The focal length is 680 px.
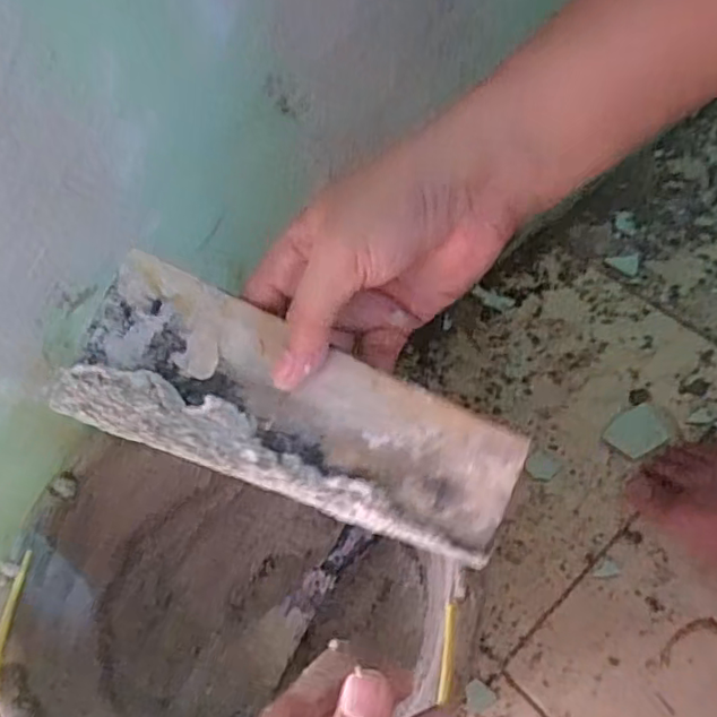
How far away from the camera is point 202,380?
0.312 meters

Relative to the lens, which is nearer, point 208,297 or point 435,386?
point 208,297

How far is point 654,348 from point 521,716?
1.244 feet

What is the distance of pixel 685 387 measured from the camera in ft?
2.204

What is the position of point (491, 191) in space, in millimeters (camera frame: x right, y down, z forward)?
(55, -69, 283)

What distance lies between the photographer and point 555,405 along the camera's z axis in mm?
667

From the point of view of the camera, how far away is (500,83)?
0.894 feet

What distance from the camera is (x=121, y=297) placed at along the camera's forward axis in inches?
13.09

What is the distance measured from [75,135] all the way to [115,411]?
14.3 centimetres

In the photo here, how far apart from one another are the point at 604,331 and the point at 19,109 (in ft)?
1.910

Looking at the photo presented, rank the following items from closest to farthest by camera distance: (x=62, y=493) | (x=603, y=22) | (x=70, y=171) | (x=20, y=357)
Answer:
(x=603, y=22)
(x=70, y=171)
(x=20, y=357)
(x=62, y=493)

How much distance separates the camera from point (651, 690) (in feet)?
1.723

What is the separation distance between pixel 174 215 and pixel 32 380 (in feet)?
0.436

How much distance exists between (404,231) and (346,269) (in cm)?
2.7

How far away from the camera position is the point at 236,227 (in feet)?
1.442

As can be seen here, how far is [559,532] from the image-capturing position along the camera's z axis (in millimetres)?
598

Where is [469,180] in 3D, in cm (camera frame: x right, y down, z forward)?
(4.6, -7.4, 28.2)

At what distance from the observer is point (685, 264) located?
2.500 ft

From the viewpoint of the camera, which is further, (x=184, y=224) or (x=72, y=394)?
(x=184, y=224)

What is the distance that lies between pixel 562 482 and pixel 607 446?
2.23 inches

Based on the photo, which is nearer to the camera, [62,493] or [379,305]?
[379,305]

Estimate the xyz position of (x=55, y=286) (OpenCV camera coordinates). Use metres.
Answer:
(-0.172, -0.041, 0.388)

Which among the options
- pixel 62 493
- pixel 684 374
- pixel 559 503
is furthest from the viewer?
pixel 684 374
